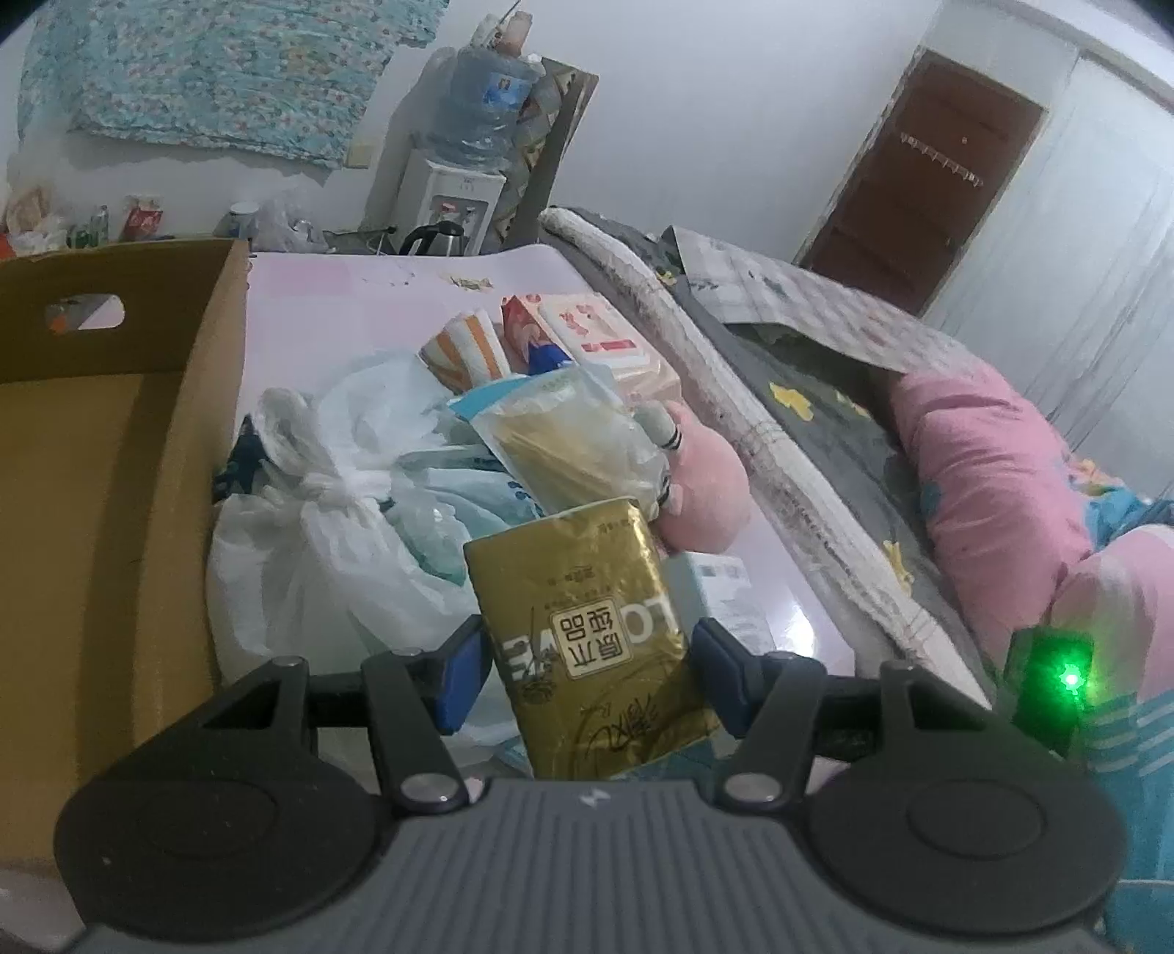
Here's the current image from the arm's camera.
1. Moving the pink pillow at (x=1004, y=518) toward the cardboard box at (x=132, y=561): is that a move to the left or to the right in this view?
left
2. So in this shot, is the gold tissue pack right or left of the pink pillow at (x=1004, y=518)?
left
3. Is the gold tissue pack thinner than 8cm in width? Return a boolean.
true
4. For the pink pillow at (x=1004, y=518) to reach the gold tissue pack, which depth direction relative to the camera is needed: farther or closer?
closer
